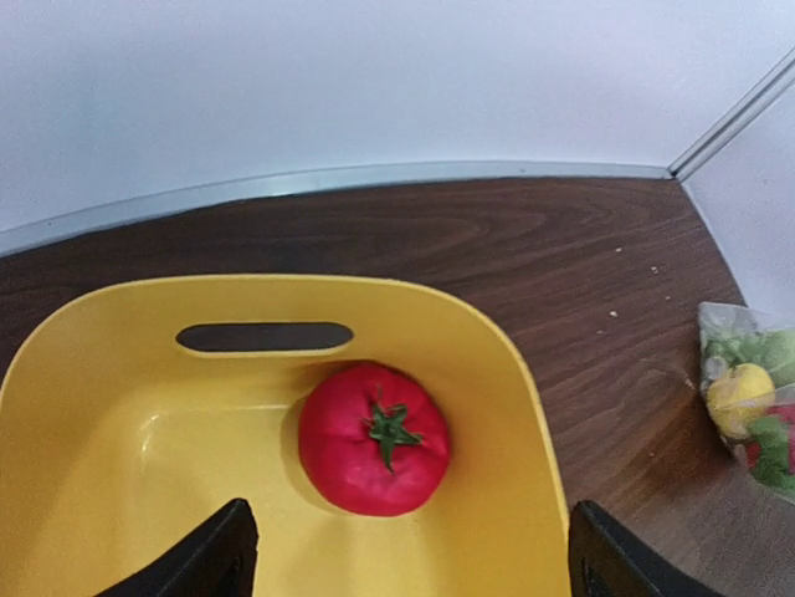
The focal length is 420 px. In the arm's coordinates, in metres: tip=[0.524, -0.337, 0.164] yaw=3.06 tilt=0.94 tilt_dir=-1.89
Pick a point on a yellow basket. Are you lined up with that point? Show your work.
Yellow basket: at (133, 432)
Where the gripper would land if it went straight down: (331, 515)
Offset right in the image: about -0.118 m
Offset up in the image: about 0.031 m
Image right, in the arm's axes = (cos(yaw), sin(yaw)) = (cos(3.06), sin(3.06)) = (-0.997, 0.082)
Image up, in the arm's axes = (-sin(yaw), cos(yaw)) = (-0.082, -0.997)
Move = offset right * image right + offset up * image up = -0.118 * (-0.997, 0.082) + 0.031 * (-0.082, -0.997) = (0.115, -0.041) m
Goal = tip + move = (0.524, -0.337) + (0.115, -0.041) = (0.639, -0.378) m
Distance to move = sqrt(0.115^2 + (-0.041)^2) = 0.122 m
Lined up (within 0.02 m)? 0.122 >= 0.02, so no
